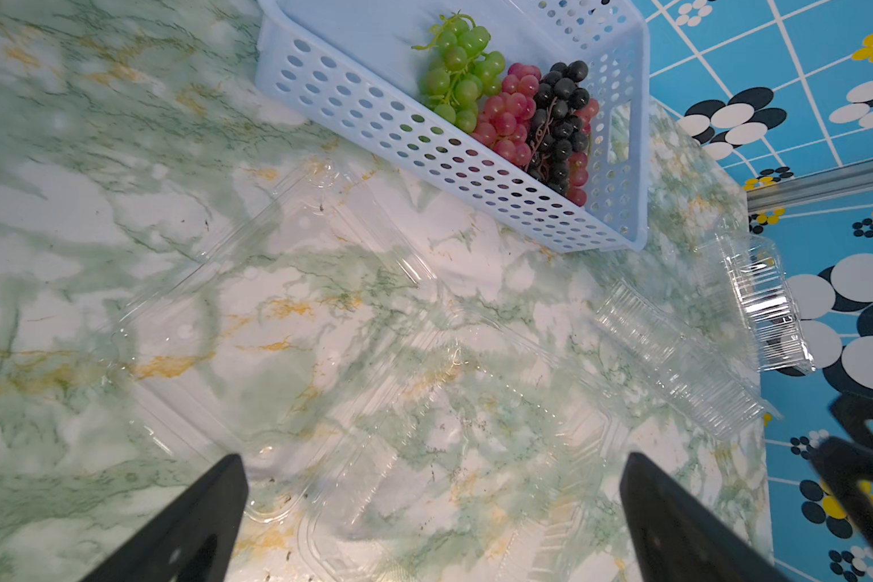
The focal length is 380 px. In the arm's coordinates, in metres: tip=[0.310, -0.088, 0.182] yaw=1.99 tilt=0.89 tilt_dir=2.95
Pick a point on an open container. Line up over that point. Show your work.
Open container: pixel (312, 314)
Spot straight below the gripper: (262, 402)
Error right in the image ≈ 0.027 m
Error up in the image ≈ 0.050 m
Image right, in the arm's axes = (cos(yaw), sin(yaw)) = (cos(1.99), sin(1.99)) = (-0.407, 0.913)
Image up, in the arm's axes = (-sin(yaw), cos(yaw)) = (-0.913, -0.407)
Move = error right · image right + error up · image up = 0.027 · (-0.407, 0.913) + 0.050 · (-0.913, -0.407) = (-0.057, 0.004) m
Goal = tip + move = (0.310, -0.088) + (-0.057, 0.004) = (0.253, -0.084) m
Distance to move = √((-0.057)² + 0.004²) = 0.057 m
Already lined up (within 0.02 m)? 0.057 ≥ 0.02, so no
